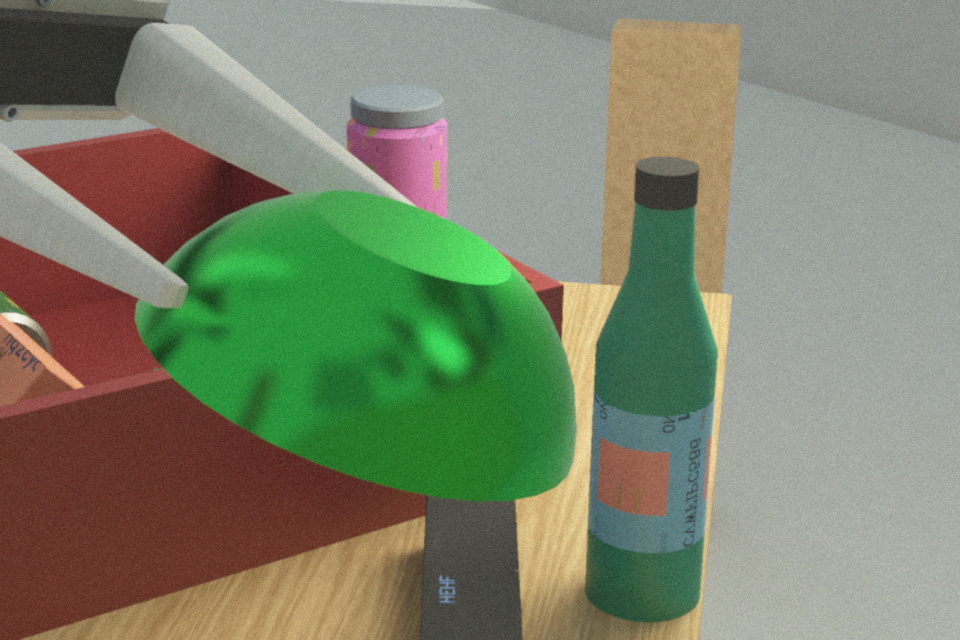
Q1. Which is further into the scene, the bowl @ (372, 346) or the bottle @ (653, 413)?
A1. the bottle

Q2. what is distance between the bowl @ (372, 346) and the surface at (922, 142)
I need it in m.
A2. about 4.12 metres

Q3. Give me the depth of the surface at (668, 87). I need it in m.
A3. about 2.26 metres

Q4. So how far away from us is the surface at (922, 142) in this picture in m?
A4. about 4.25 metres

